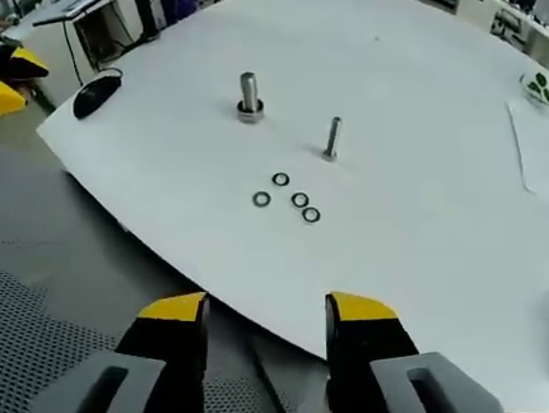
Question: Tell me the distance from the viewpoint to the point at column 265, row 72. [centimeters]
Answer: 40.7 centimeters

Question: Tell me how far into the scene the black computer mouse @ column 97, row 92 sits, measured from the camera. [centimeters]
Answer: 38.0 centimeters

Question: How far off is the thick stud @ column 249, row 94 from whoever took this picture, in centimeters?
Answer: 31.1 centimeters

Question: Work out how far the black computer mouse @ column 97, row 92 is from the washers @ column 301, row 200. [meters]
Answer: 0.413 meters

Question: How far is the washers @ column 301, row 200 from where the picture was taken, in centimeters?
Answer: 28.5 centimeters

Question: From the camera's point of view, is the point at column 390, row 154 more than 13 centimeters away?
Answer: Yes

